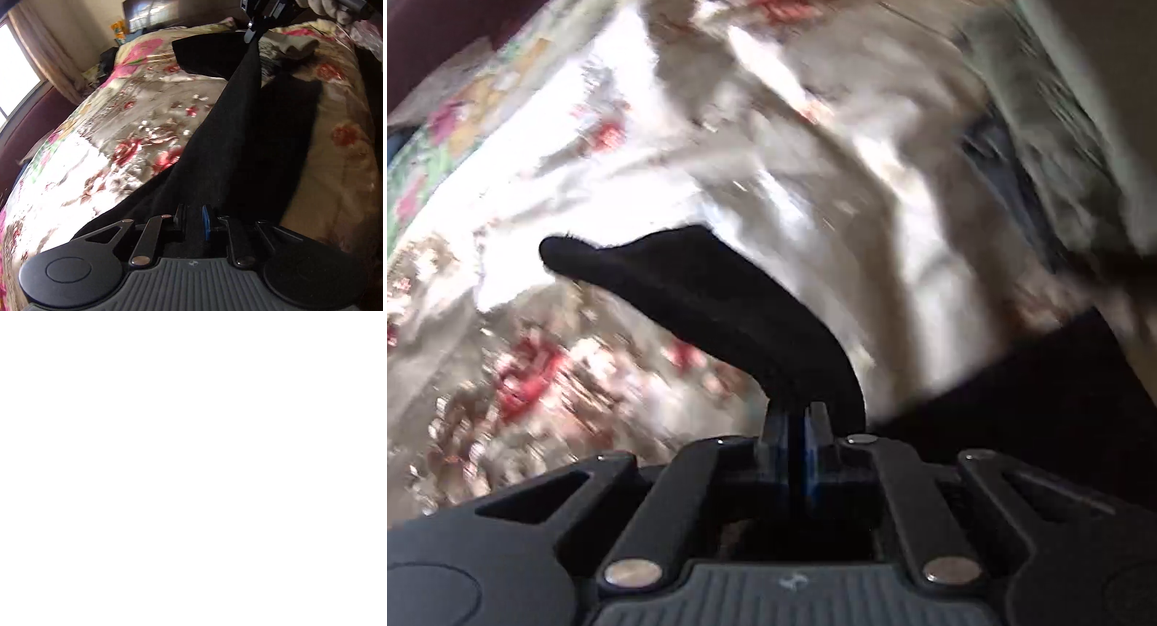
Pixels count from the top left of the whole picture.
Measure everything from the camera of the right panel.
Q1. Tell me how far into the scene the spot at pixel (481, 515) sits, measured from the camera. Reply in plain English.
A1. Maybe 2.5in.

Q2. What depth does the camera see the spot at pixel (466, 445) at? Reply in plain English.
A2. It's 17.5in away.

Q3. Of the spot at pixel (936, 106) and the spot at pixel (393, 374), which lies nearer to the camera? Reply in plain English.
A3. The spot at pixel (936, 106).

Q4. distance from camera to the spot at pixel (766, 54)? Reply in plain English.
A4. Close to 19.8in.

